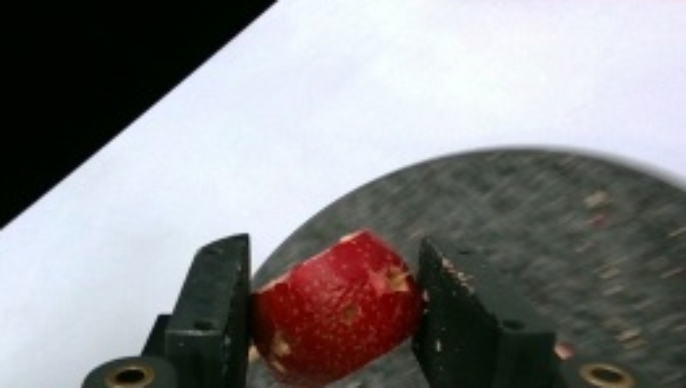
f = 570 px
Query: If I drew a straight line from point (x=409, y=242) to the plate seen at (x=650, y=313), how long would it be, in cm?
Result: About 10.0 cm
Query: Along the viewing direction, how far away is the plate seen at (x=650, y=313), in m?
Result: About 0.199 m
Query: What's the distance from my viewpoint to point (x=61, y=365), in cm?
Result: About 31.6 cm
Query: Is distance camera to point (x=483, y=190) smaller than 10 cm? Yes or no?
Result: No
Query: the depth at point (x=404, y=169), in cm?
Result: About 28.5 cm
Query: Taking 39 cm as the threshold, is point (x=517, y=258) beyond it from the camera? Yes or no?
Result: No
